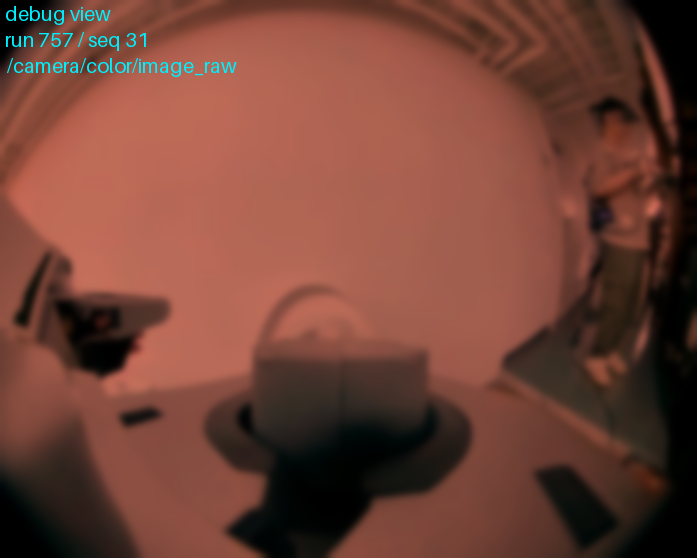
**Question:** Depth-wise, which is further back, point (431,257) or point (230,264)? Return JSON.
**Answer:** {"estimate": "point (431,257)"}

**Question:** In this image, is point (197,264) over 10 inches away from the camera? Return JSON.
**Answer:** {"estimate": true}

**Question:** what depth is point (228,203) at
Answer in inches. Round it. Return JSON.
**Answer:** {"estimate_in": 18}

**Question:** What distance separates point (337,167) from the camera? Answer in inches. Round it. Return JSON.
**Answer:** {"estimate_in": 21}

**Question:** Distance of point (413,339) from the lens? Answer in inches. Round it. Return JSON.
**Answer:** {"estimate_in": 27}

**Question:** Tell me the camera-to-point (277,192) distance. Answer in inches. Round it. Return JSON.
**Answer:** {"estimate_in": 19}

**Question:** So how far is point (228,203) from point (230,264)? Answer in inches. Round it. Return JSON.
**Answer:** {"estimate_in": 8}

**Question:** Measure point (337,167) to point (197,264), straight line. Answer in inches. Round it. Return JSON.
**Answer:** {"estimate_in": 22}

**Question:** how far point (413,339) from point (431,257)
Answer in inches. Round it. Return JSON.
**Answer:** {"estimate_in": 13}

